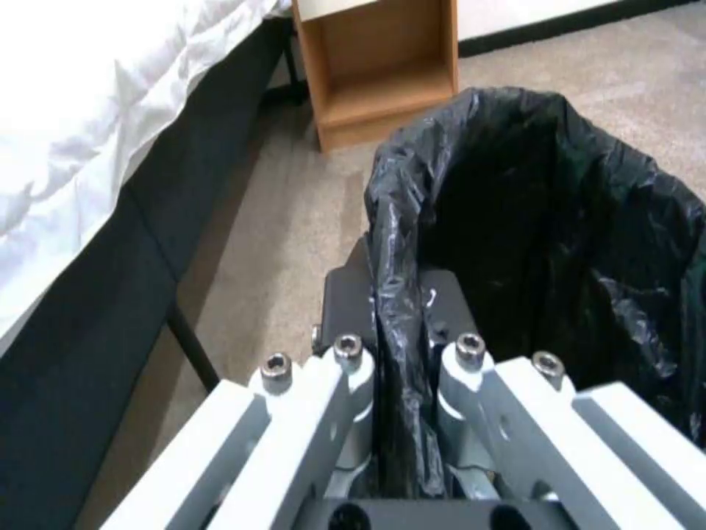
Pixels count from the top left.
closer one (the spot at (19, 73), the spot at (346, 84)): spot at (19, 73)
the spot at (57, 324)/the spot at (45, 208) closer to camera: spot at (45, 208)
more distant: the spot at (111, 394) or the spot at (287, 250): spot at (287, 250)
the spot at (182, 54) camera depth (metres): 0.464
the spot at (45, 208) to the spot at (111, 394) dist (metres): 0.165
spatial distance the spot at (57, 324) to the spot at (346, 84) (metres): 1.016
